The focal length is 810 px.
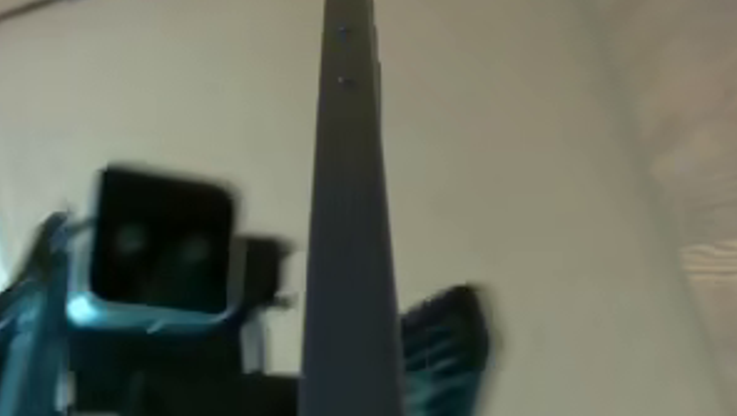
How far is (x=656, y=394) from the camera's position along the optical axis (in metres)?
0.838

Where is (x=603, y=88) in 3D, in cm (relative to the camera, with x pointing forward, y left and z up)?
(84.3, -24.4, 12.3)

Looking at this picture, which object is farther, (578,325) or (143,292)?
(578,325)

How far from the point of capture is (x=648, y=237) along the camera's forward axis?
83.8 cm

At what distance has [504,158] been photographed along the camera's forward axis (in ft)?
2.767

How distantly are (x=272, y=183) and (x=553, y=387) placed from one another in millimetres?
365

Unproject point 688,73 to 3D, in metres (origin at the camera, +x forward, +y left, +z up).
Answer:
(0.671, -0.265, 0.111)

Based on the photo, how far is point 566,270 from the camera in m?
0.842

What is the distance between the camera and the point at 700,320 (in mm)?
814

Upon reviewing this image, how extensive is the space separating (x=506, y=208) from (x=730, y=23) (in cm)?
31.4

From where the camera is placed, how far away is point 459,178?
2.767 ft

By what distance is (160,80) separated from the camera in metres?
0.846

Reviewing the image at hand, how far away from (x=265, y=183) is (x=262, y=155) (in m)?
0.028

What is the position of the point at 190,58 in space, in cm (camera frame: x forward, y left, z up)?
(84.7, 18.3, 15.3)

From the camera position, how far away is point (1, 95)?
85.1cm

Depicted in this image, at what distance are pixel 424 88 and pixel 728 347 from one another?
1.294 ft

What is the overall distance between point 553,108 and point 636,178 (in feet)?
0.368

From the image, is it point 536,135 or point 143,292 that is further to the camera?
point 536,135

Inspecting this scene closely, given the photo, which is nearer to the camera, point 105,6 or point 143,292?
point 143,292

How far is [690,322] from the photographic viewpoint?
0.835 metres

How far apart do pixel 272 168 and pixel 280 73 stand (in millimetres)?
98
